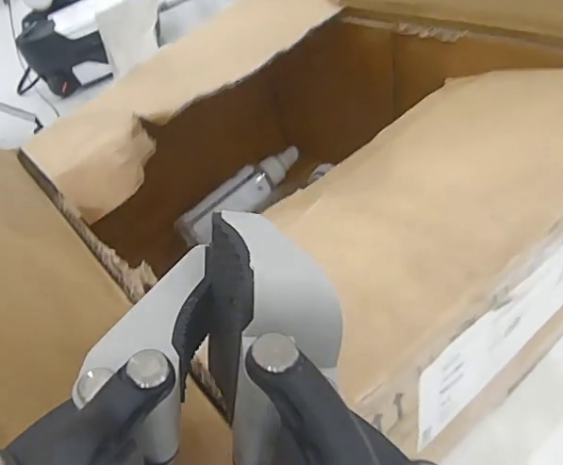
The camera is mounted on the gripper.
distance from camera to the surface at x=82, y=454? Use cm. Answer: 6.5
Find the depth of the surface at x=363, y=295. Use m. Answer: 0.169
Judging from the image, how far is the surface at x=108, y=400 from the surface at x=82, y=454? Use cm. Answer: 1.1
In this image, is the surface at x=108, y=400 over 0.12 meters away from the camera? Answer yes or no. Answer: no
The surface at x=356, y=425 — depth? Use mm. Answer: 75
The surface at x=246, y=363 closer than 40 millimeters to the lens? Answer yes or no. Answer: no
